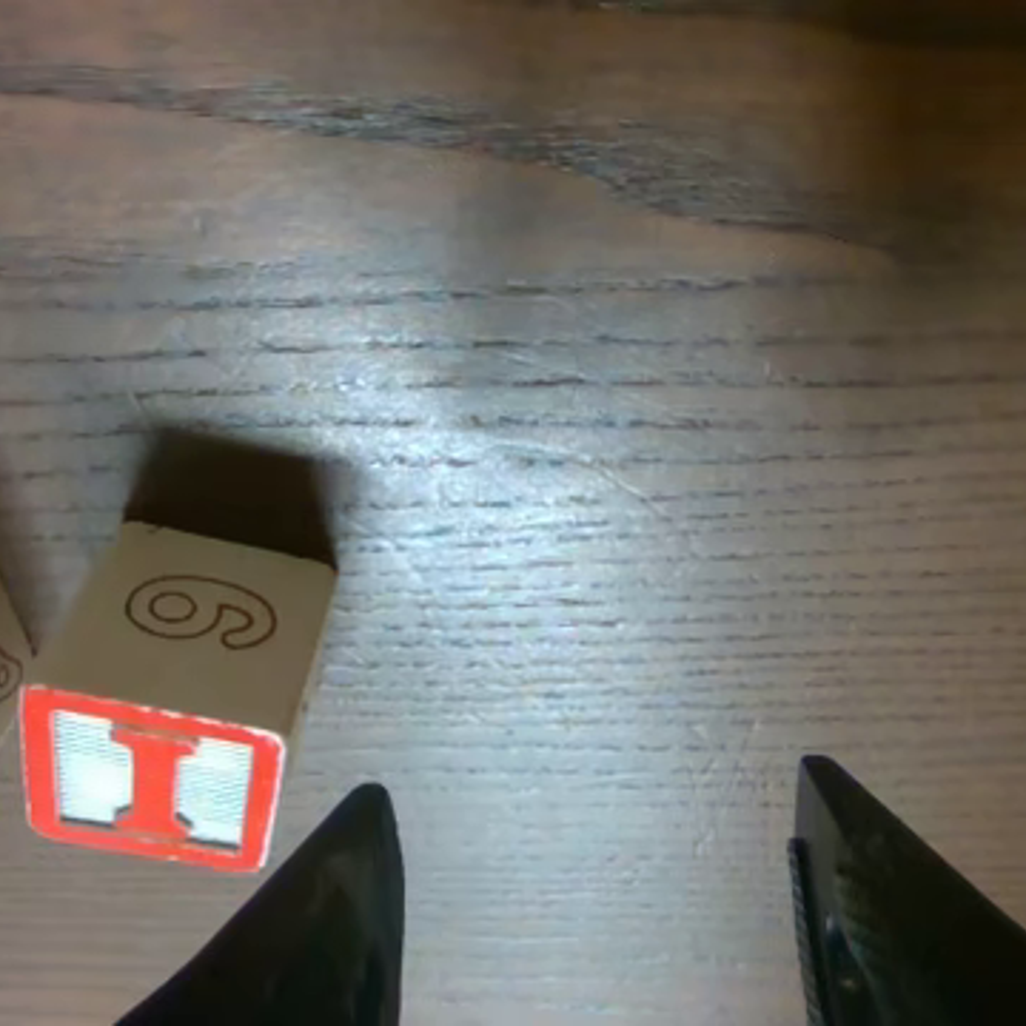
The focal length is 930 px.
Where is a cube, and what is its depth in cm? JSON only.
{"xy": [169, 682], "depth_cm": 10.7}
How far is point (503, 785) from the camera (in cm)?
15.9
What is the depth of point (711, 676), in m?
0.143
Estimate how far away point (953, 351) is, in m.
0.110
